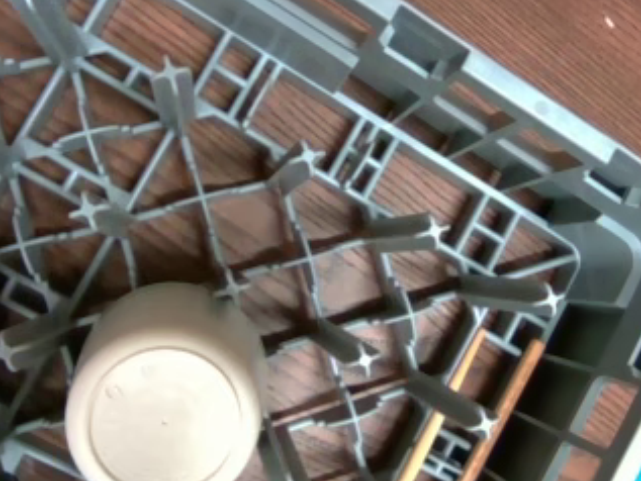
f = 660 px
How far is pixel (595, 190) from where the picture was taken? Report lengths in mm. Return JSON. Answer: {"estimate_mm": 261}
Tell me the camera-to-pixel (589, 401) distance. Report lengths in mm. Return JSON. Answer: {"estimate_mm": 275}
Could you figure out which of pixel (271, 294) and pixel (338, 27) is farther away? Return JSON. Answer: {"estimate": "pixel (271, 294)"}
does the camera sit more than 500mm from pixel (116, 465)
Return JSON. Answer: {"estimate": false}
